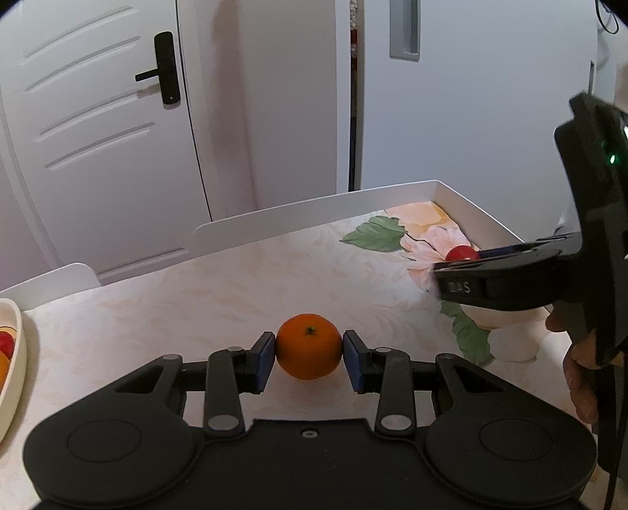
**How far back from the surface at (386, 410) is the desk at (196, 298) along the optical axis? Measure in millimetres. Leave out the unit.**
160

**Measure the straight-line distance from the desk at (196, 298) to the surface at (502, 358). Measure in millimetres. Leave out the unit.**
240

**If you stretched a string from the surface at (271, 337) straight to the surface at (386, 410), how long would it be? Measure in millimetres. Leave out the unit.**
76

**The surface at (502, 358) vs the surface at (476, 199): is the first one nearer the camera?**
Yes.

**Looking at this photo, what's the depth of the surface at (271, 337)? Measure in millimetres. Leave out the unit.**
133

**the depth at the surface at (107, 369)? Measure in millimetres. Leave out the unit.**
171

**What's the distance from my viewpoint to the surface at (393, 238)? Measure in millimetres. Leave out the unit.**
276

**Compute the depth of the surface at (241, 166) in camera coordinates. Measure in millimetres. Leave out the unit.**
1064

